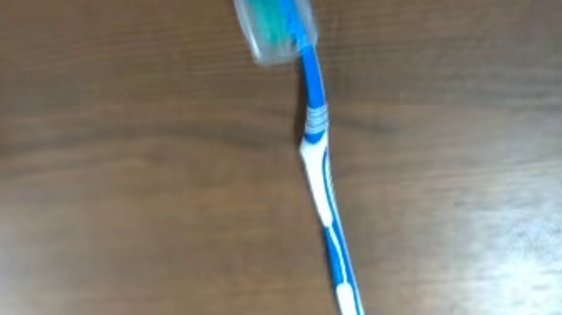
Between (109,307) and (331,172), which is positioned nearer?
(331,172)

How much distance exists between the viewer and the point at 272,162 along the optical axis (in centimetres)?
22.9

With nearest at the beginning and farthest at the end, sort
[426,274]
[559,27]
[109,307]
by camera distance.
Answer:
[559,27], [426,274], [109,307]

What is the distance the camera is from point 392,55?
207 millimetres

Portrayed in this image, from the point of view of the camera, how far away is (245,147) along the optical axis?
0.228 meters

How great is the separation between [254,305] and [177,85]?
11.2 centimetres

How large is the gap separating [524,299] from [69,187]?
0.701ft

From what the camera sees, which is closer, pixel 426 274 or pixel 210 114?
pixel 210 114

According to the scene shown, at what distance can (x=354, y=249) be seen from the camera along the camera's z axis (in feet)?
0.793

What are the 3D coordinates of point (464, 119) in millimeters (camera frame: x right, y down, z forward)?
(73, -15, 214)

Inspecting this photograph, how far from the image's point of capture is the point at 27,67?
22.3 centimetres

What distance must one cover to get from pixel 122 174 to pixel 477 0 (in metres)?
0.159

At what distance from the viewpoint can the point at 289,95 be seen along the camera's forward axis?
8.54 inches

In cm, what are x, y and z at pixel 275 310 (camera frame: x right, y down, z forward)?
(-0.2, 7.5, 26.0)

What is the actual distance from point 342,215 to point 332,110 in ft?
0.158

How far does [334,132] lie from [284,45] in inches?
1.71

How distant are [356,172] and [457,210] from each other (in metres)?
0.047

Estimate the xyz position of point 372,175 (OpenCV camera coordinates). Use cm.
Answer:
(3.9, 0.8, 22.7)

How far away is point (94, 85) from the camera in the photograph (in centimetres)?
22.4

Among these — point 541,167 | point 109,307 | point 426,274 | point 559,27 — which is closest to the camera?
point 559,27

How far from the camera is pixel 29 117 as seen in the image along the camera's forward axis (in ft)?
0.760

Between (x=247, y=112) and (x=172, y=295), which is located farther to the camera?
(x=172, y=295)

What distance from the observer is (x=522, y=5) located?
195mm
